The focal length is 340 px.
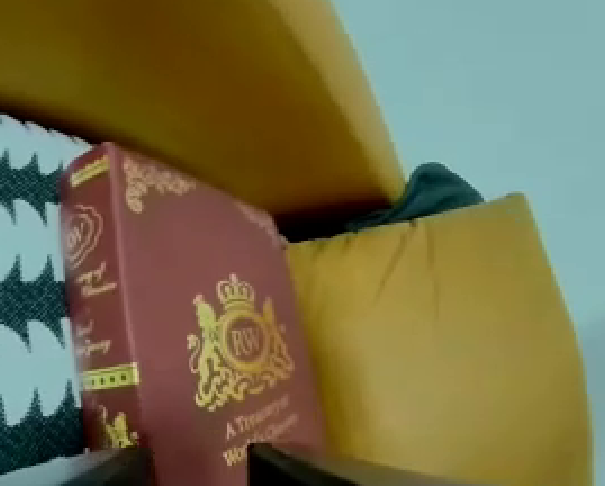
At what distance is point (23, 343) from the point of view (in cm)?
11.5

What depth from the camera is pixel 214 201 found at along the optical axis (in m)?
0.211

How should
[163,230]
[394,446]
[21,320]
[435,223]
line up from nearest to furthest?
[21,320]
[163,230]
[394,446]
[435,223]

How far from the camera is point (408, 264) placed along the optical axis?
0.364m

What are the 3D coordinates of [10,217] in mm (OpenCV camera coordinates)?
(-143, -17, 128)

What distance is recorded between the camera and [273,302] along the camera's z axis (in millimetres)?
236

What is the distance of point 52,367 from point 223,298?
10.1 centimetres

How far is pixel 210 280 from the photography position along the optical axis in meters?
0.185

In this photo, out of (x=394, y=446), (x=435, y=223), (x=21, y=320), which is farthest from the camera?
(x=435, y=223)

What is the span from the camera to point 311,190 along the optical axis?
1.220 ft

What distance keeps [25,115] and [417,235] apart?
1.236 ft

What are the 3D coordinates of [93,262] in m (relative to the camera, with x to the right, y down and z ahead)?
(-0.098, 0.008, 0.139)

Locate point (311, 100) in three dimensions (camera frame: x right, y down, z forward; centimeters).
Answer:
(1.0, -10.2, 24.4)

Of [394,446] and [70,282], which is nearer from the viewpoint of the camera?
[70,282]

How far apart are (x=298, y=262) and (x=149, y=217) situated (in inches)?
8.49

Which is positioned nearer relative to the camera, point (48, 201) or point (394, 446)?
point (48, 201)

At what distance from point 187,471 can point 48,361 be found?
0.085 meters

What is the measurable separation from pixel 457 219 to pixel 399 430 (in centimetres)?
24.6

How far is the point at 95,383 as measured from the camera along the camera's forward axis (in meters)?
0.127

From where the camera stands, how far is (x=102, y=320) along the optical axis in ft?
0.436

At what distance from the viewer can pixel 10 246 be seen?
124mm

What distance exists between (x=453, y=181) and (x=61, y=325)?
580 mm

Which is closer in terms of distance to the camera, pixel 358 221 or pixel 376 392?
pixel 376 392
